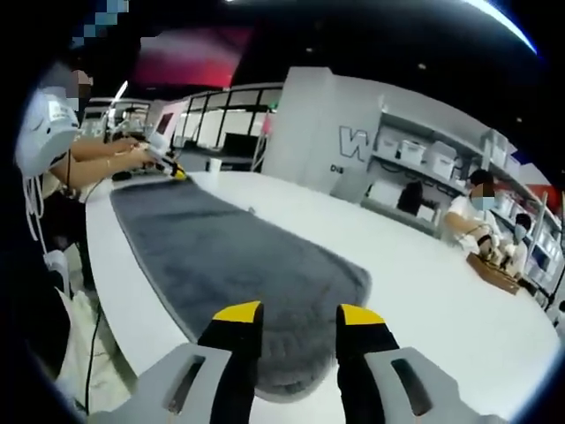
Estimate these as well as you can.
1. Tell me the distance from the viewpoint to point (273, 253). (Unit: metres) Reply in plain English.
0.35 m from the camera.
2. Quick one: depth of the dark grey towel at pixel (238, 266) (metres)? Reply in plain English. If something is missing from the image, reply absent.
It's about 0.28 m away.
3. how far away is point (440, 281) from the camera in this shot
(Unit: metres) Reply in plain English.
Roughly 0.39 m from the viewpoint.
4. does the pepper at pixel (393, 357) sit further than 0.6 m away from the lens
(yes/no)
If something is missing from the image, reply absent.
absent
